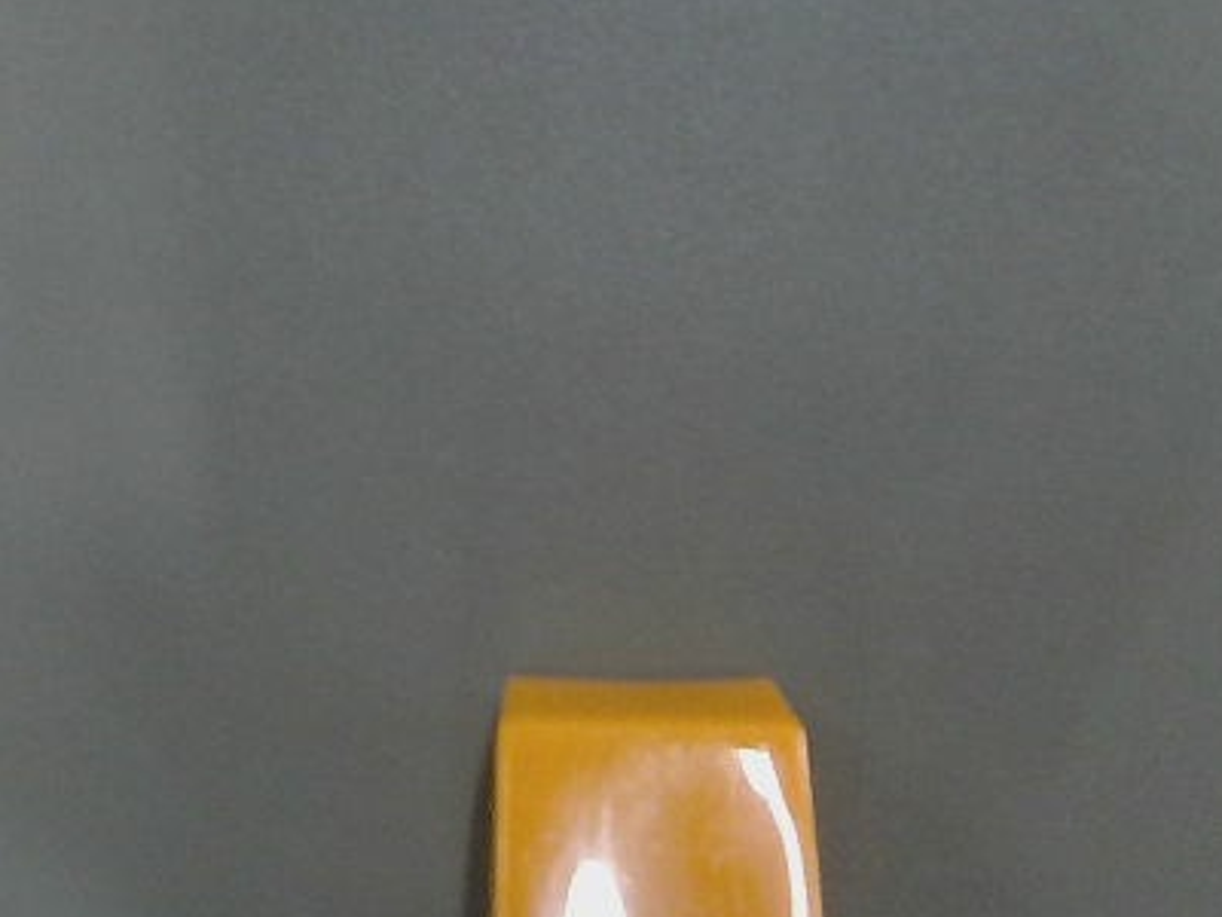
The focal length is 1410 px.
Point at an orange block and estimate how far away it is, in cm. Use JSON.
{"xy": [655, 802], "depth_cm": 14.0}
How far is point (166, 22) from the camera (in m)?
0.164
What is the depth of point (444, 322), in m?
0.163
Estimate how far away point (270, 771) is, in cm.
16.3
